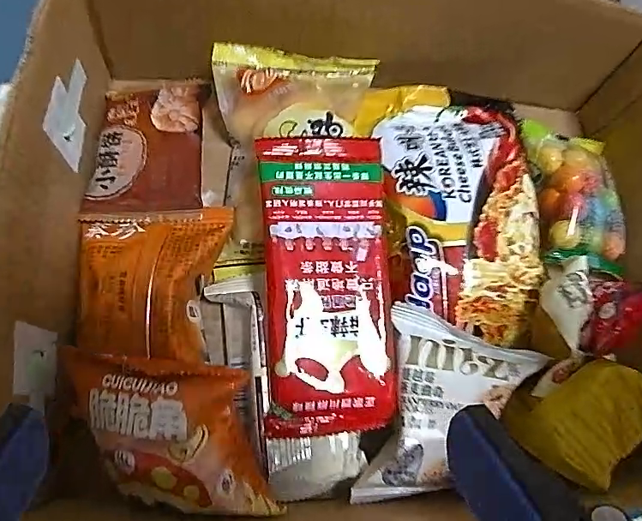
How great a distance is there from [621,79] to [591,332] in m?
0.168

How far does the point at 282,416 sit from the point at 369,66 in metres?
0.188

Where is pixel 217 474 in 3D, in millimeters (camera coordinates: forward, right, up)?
(190, -38, -84)

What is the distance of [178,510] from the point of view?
0.187 meters

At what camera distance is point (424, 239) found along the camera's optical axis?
256 millimetres

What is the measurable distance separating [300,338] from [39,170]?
13.5cm

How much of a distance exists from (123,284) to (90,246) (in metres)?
0.033

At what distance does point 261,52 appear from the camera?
26.0cm

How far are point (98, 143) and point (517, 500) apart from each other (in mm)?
262

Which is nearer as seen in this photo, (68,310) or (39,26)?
(39,26)

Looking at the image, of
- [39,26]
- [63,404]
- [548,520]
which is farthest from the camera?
[63,404]

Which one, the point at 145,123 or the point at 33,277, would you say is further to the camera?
the point at 145,123

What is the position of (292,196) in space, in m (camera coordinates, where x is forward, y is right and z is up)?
(0.236, -0.013, 0.029)

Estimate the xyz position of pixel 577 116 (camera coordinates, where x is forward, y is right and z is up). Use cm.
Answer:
(33.8, 18.8, 10.2)

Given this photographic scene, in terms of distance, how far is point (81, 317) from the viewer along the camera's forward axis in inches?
9.17

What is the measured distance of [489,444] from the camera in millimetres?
99

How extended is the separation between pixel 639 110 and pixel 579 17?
0.074 m

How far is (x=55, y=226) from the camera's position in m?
0.220

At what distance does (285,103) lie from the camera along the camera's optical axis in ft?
0.835

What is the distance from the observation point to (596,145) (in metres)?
0.312

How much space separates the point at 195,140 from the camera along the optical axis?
0.266 meters

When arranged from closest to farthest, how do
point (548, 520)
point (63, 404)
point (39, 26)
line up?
point (548, 520) → point (39, 26) → point (63, 404)

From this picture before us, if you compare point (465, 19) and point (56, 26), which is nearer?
point (56, 26)
